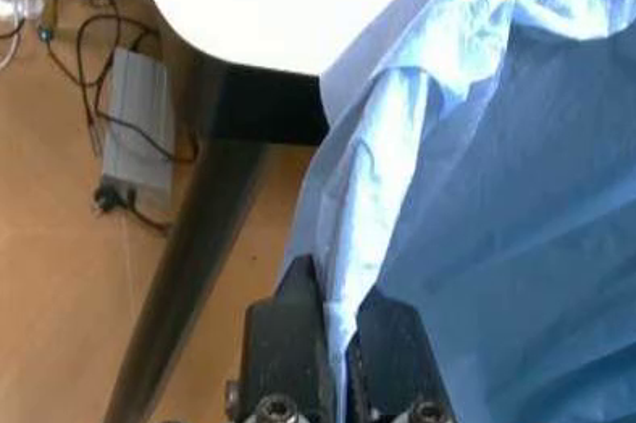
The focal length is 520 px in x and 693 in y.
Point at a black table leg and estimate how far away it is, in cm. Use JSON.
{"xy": [225, 180], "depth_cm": 34.6}
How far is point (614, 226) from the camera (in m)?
0.194
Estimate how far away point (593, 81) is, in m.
0.169
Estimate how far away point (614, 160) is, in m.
0.182
